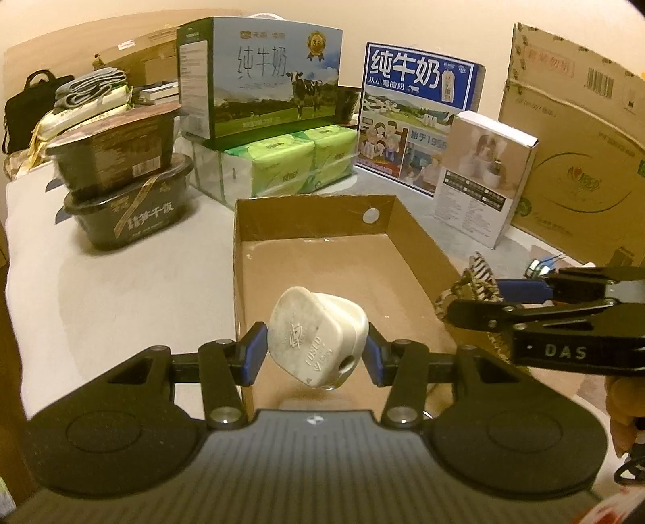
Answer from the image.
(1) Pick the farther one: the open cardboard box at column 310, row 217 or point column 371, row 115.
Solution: point column 371, row 115
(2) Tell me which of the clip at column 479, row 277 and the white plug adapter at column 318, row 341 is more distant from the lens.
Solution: clip
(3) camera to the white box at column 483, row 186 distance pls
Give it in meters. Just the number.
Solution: 0.395
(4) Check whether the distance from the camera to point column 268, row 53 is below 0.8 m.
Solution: Yes.
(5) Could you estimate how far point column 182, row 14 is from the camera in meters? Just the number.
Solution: 1.013
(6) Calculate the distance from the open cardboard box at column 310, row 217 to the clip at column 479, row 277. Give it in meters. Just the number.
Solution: 0.234
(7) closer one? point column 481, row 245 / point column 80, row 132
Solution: point column 80, row 132
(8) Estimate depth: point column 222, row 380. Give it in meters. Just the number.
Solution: 0.076
